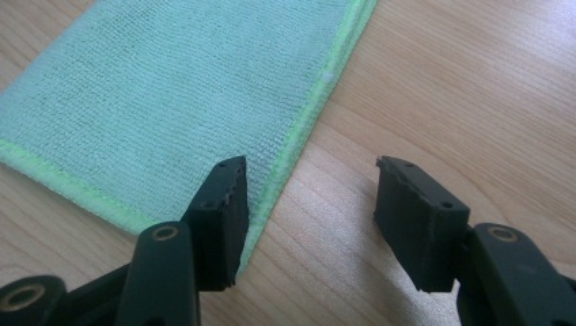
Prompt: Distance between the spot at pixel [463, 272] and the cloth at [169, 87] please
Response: 12.7cm

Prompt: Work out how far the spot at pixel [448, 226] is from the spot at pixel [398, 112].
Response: 7.2cm

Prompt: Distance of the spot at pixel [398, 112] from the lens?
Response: 12.7cm

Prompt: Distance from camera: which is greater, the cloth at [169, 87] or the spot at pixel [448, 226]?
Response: the cloth at [169, 87]

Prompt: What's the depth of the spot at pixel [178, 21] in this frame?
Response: 14.7cm

